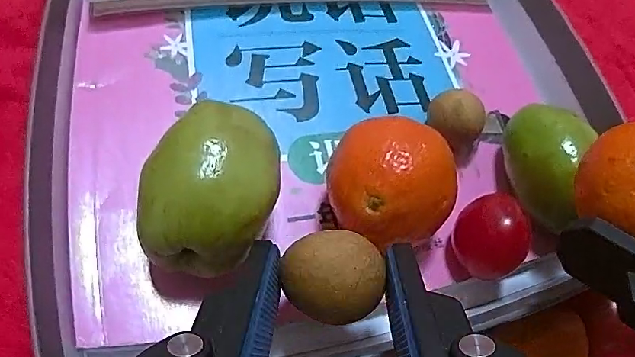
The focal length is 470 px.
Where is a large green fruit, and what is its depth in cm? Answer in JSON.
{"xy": [208, 197], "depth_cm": 11.6}
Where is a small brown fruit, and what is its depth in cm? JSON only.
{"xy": [334, 277], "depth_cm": 10.8}
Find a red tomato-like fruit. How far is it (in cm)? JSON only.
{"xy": [492, 235], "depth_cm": 14.4}
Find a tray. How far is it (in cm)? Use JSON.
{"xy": [44, 147], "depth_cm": 12.4}
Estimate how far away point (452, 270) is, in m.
0.159
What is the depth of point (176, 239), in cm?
11.4
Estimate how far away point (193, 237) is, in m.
0.115
